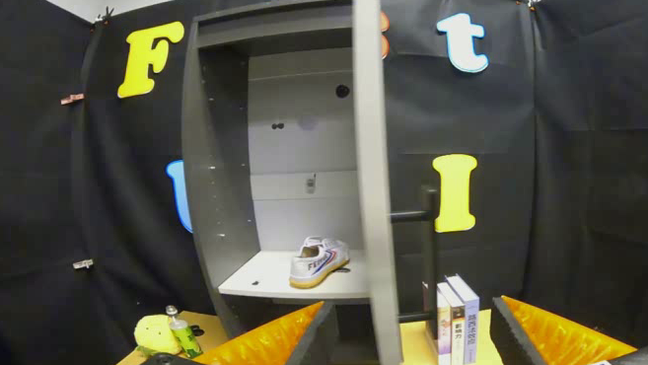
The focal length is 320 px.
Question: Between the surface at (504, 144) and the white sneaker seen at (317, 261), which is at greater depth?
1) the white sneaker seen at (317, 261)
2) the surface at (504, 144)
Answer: 2)

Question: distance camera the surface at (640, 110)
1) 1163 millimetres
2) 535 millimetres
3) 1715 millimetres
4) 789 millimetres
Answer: 2)

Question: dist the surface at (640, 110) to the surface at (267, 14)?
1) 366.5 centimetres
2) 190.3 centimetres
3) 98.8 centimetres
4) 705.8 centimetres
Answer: 3)

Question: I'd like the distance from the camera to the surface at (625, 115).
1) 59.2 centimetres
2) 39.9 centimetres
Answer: 1)

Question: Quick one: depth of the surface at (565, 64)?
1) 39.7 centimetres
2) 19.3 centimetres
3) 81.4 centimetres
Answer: 3)

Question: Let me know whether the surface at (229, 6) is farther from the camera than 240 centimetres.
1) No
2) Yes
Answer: 1)

